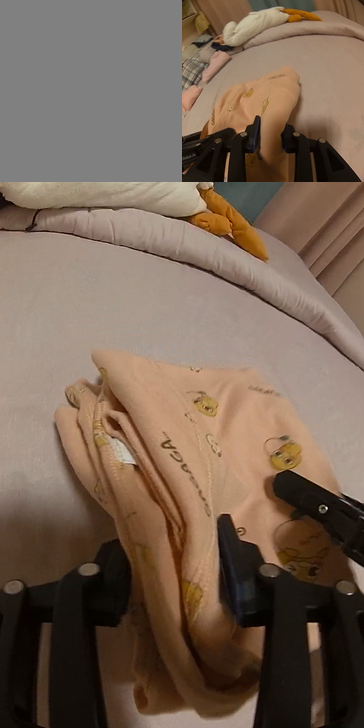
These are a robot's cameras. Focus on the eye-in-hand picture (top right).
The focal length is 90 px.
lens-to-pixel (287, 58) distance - 28.9 cm
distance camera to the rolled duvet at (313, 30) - 34.6 cm
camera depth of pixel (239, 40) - 47.4 cm
